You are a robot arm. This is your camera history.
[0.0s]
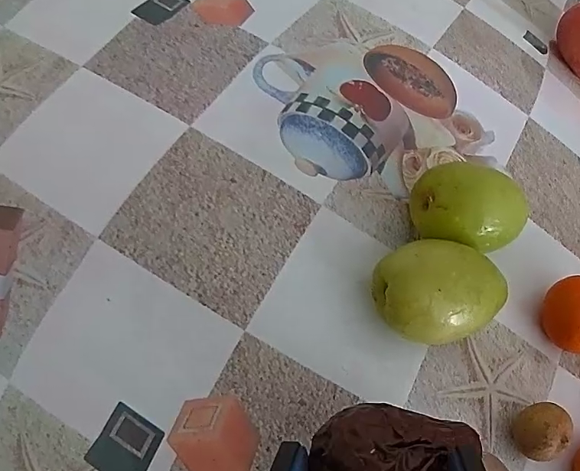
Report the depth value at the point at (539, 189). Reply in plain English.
The point at (539, 189) has a depth from the camera of 21.7 cm.
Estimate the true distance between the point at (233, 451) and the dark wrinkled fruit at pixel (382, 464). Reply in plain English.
The direct distance between the point at (233, 451) and the dark wrinkled fruit at pixel (382, 464) works out to 6.4 cm.
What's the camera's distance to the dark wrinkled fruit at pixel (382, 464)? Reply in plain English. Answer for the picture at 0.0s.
The dark wrinkled fruit at pixel (382, 464) is at a depth of 9.7 cm.
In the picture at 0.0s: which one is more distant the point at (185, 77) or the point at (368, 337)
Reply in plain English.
Comparing the point at (185, 77) with the point at (368, 337), the object at greater depth is the point at (185, 77).
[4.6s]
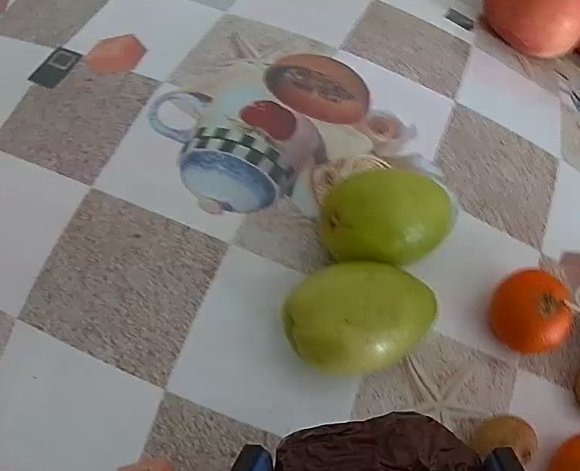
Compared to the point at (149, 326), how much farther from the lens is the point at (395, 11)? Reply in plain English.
The extra depth of the point at (395, 11) over the point at (149, 326) is 9.5 cm.
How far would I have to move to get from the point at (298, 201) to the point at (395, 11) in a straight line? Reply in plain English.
From the point at (298, 201) to the point at (395, 11) it is 14.9 cm.
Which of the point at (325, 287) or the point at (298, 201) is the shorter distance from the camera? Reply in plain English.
When the point at (325, 287) and the point at (298, 201) are compared by distance to the camera, the closer is the point at (325, 287).
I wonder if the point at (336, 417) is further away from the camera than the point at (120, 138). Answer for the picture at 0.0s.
No
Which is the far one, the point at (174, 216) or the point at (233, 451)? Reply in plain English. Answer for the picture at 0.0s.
Ranking the point at (174, 216) and the point at (233, 451) by depth, the farther comes out as the point at (174, 216).
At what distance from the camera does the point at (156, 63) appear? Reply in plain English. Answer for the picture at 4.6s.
Measured from the camera, the point at (156, 63) is 21.1 cm away.
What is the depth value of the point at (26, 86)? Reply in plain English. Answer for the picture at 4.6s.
Along the camera's viewing axis, the point at (26, 86) is 19.7 cm out.
